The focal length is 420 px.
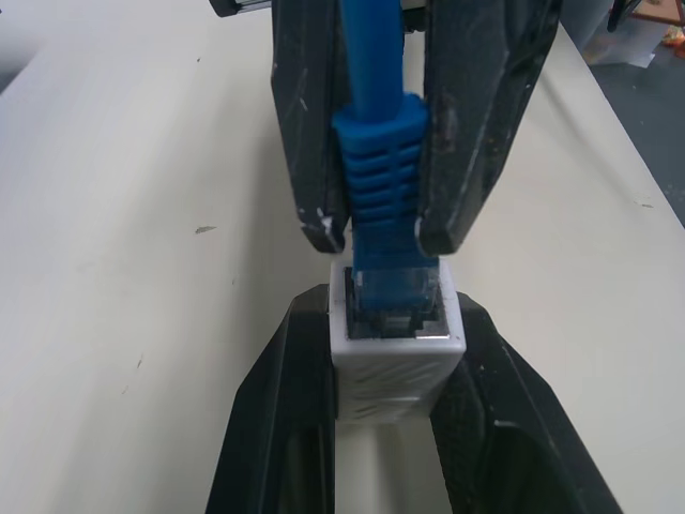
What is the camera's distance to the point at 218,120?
0.589 feet

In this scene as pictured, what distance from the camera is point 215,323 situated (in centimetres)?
11.9

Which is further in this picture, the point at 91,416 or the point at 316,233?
the point at 91,416

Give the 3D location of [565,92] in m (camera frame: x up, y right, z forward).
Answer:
(0.080, 0.107, 0.200)

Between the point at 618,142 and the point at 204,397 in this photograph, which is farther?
the point at 618,142

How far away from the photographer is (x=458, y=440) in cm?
6.8

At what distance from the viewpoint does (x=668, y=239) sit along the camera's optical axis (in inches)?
5.81

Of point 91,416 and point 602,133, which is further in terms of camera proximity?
point 602,133

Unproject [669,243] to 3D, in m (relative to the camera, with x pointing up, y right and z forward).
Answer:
(0.005, 0.115, 0.146)

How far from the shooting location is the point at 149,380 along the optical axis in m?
0.107

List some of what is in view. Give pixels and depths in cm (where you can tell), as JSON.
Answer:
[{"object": "blue cable", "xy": [379, 182]}, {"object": "white coupler", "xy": [395, 352], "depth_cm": 6.5}]

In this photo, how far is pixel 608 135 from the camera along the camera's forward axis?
0.597ft

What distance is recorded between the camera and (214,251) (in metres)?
0.134

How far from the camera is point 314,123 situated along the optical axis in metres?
0.059

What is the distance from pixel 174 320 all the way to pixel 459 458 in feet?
0.276

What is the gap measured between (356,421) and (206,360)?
4.8 centimetres

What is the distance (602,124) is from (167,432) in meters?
0.206

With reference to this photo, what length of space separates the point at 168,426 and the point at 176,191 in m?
0.083
